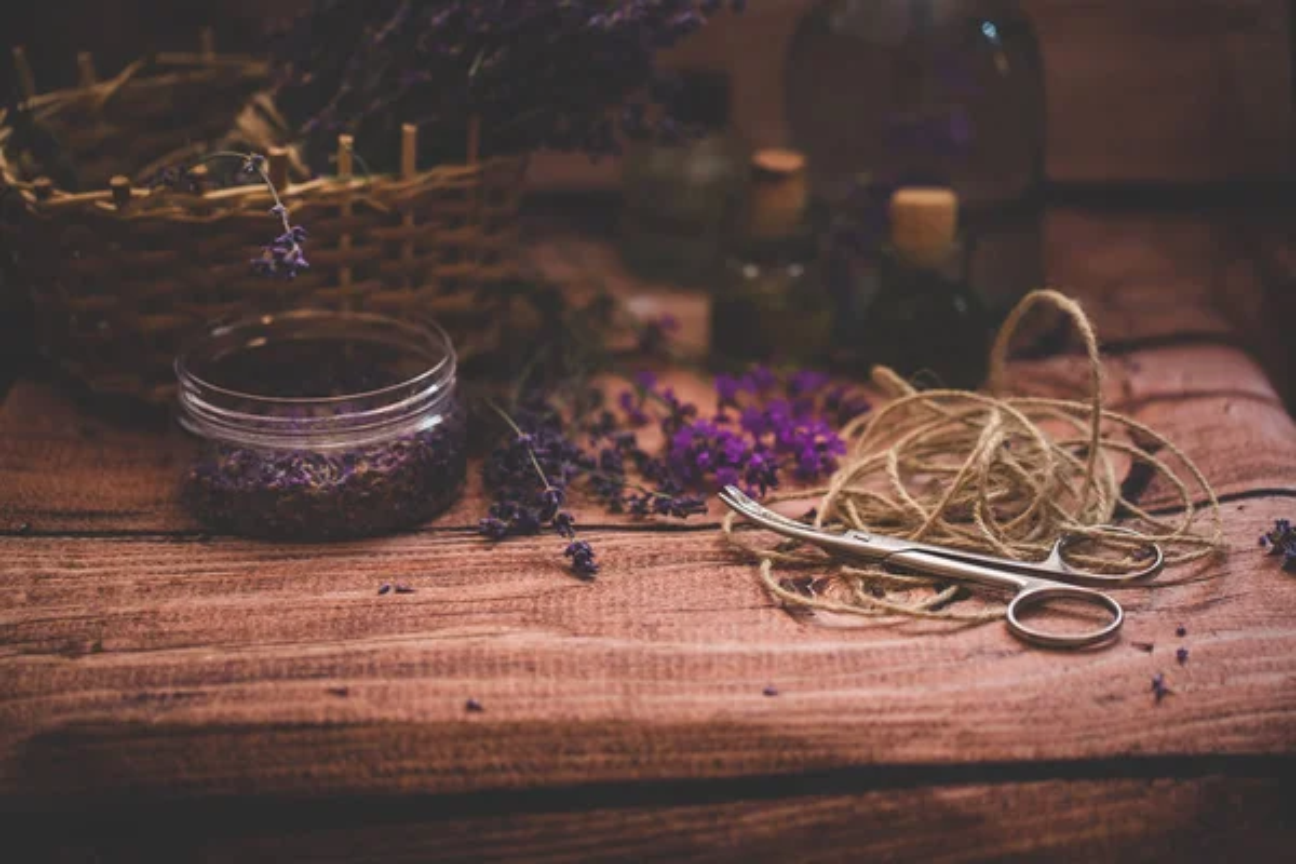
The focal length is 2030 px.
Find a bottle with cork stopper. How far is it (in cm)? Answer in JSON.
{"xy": [772, 273], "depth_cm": 61.0}
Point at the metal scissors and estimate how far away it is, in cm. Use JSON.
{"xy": [975, 569], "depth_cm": 49.0}
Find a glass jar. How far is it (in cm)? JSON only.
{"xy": [322, 424], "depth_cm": 50.7}
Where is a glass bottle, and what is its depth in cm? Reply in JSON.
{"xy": [683, 186], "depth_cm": 68.5}
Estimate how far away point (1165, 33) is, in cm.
71.4
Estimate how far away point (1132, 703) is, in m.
0.458
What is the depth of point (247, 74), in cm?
60.7
